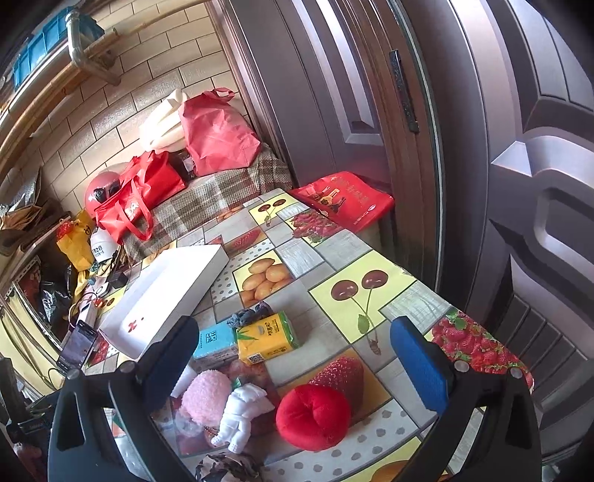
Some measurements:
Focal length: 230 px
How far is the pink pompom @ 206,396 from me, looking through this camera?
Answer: 0.197 meters.
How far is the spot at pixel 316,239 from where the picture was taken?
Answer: 0.431 meters.
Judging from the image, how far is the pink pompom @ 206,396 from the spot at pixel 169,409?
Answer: 0.106 meters.
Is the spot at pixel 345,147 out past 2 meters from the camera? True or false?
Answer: False.
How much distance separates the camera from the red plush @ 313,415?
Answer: 0.154 meters.
